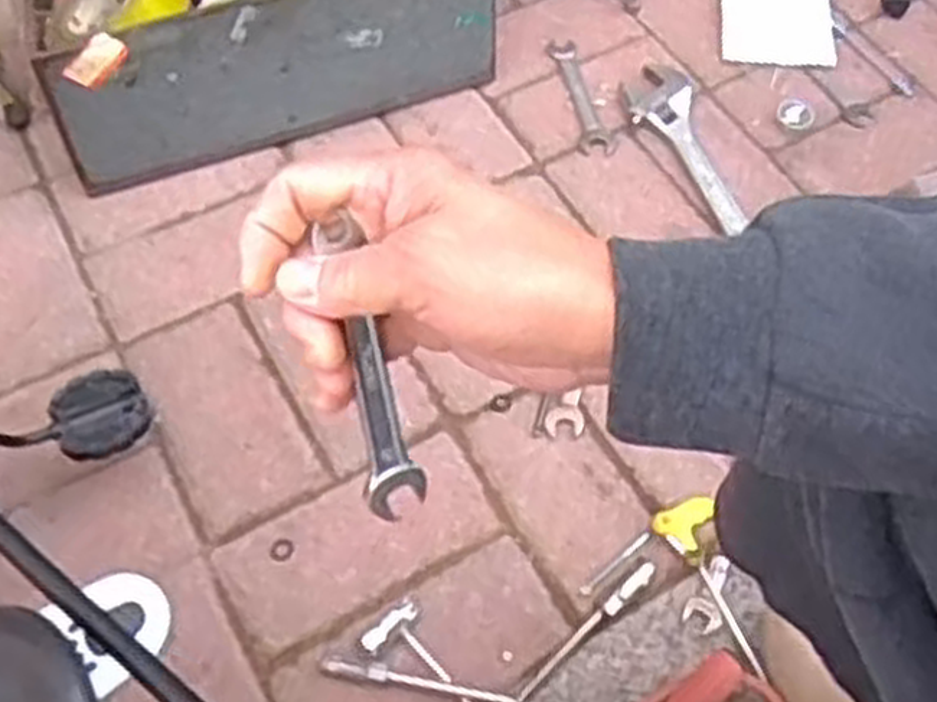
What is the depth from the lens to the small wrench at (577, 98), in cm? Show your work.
Edges: (565, 44), (600, 151)
Real size across the line of sight ≈ 11.3 cm
Size in the image = √((600 − 565)² + (151 − 44)²) = 113 px
Focal length ≈ 1130 px
Distance = focal length × real size ÷ size in the image = 1130 × 11.3 ÷ 113 = 113.0 cm
